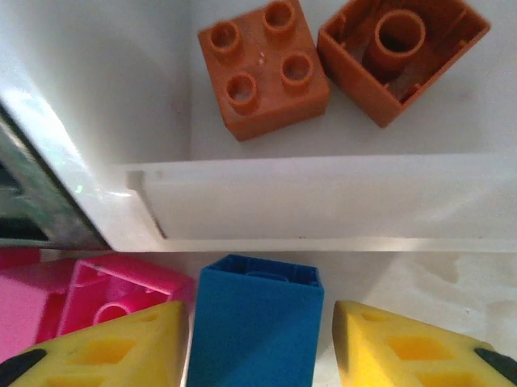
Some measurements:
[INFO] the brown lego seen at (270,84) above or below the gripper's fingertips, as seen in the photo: Above
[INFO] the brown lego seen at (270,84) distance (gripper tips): 3 in
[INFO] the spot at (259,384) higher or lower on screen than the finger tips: Lower
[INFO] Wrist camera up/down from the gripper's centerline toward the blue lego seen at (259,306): Up
